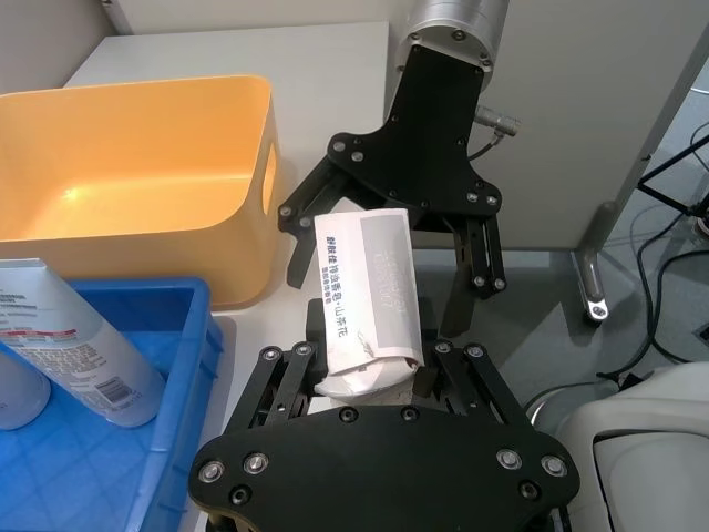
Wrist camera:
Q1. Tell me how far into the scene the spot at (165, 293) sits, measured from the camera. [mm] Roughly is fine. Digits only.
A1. 342

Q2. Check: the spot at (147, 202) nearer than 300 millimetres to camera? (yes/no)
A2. no

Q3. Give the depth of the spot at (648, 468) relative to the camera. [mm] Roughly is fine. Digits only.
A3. 540

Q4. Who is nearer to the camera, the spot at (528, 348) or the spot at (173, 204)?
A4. spot at (173, 204)

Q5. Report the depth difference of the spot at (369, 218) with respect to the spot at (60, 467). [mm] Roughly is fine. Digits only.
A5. -170

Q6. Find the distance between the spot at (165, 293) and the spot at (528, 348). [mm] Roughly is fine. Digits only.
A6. 1070

